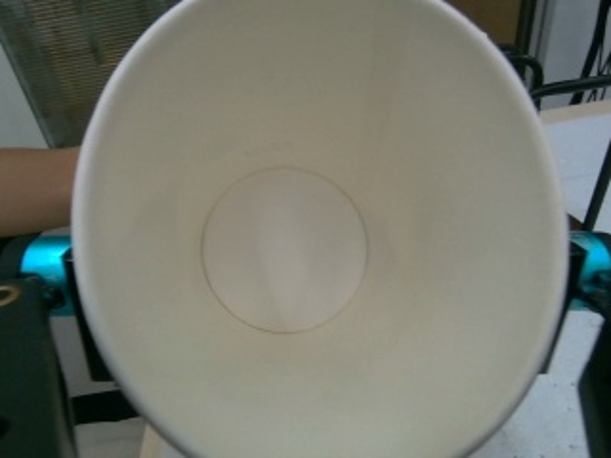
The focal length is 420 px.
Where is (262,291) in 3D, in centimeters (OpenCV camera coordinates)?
(-1.2, 1.7, 11.4)

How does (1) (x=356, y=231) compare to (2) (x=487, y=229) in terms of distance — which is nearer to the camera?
(2) (x=487, y=229)

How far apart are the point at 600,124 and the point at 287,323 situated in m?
0.52

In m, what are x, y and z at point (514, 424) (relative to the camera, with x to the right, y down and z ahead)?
(0.100, 0.094, 0.208)

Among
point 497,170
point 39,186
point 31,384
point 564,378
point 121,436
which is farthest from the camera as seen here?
point 121,436

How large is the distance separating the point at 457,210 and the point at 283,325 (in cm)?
5.4

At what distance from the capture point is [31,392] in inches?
1.79

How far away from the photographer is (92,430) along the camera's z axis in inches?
14.99

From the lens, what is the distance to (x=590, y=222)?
0.923 feet

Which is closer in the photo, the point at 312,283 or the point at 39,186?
the point at 312,283

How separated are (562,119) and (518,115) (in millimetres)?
522

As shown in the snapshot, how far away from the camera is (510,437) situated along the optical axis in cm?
20.3

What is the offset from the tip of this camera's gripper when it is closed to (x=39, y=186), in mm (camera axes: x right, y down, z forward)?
(-226, -43, 222)

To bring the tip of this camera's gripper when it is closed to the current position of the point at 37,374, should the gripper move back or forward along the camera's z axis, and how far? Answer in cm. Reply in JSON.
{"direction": "back", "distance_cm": 6.5}

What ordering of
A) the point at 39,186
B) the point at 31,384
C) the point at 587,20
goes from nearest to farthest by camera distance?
the point at 31,384 → the point at 39,186 → the point at 587,20

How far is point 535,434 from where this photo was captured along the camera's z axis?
203mm

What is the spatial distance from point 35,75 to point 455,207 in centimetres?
216.4

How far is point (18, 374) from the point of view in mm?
47

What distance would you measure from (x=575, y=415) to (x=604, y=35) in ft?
4.17

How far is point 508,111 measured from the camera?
8.0cm

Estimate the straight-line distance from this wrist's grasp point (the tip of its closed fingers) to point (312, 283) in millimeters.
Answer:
11

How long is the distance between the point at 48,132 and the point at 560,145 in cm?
210.0

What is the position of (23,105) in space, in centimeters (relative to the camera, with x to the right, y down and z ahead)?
(-129.7, -56.9, 179.7)

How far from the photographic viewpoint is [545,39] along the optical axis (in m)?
1.66

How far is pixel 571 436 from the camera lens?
0.658 feet

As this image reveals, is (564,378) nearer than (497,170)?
No

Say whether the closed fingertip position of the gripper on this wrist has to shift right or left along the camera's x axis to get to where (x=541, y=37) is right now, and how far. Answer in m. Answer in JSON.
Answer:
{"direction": "right", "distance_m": 0.906}
